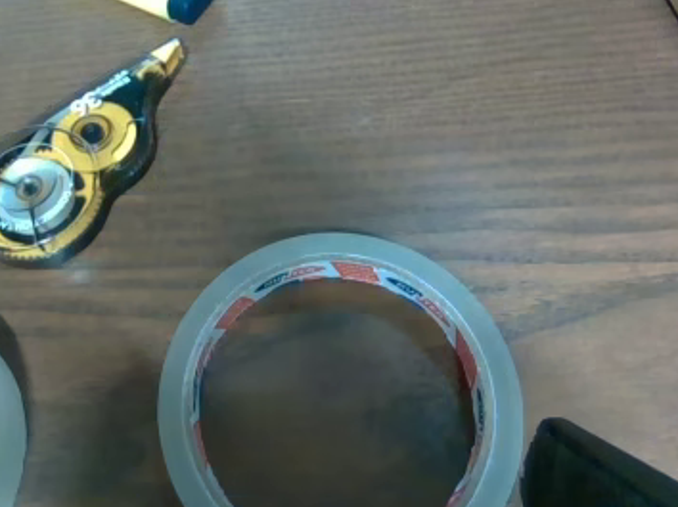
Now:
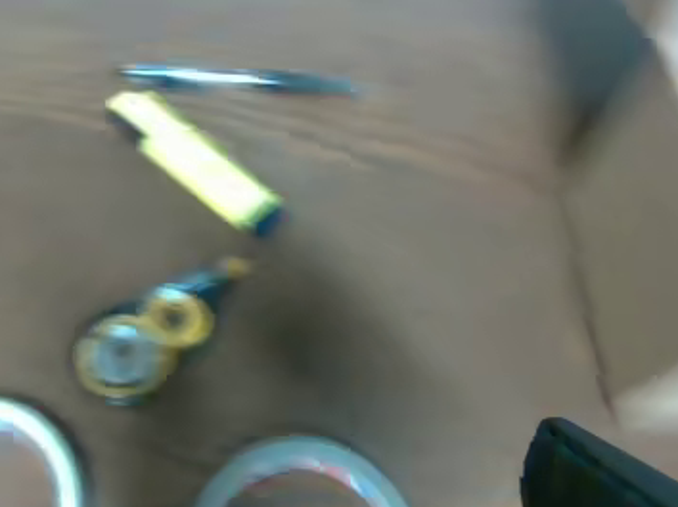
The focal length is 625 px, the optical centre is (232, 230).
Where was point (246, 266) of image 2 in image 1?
[175, 56]
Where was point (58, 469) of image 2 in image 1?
out of view
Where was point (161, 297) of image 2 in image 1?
[71, 111]
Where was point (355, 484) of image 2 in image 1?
[387, 281]
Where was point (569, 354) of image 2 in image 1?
[646, 56]
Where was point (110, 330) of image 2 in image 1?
[12, 167]
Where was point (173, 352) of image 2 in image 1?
[98, 178]
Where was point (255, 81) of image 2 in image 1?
out of view
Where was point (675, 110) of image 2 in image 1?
out of view
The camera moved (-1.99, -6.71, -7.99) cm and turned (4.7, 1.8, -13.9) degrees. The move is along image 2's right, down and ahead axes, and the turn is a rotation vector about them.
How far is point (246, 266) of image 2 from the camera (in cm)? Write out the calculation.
In image 1: (175, 56)
Lens distortion: small
Corrected for the turn = (175, 56) rotated by (-4.7, -1.8, 13.9) degrees = (193, 99)
Shift in y = 99 − 266 = -167 px
Pixels from centre = 99 − 230 = -131 px
Depth = (focal length × move down − pixels from centre × move ahead) / shift = (625 × (-6.71) − (-131) × (-7.99)) / (-167) = (-4193.75 − 1046.69) / (-167) = -5240.44 / (-167) = 31.4 cm
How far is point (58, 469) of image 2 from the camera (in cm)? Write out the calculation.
In image 1: out of view, so can't triangulate
Depth ≈ 24.1 cm
